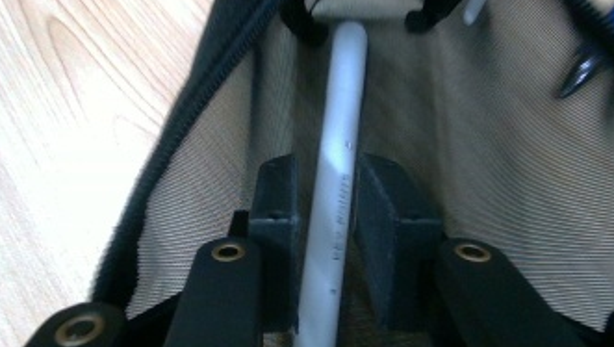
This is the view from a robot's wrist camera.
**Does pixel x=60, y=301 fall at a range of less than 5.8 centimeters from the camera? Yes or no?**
no

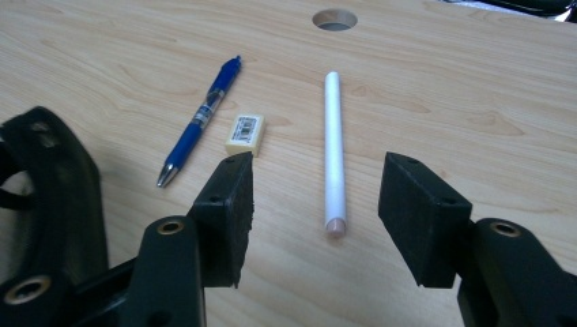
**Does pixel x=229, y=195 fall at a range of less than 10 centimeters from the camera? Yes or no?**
yes

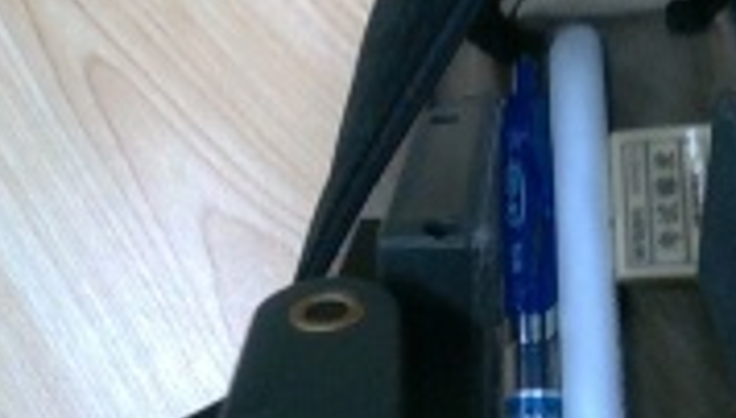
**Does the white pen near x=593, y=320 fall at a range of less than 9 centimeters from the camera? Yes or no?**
no

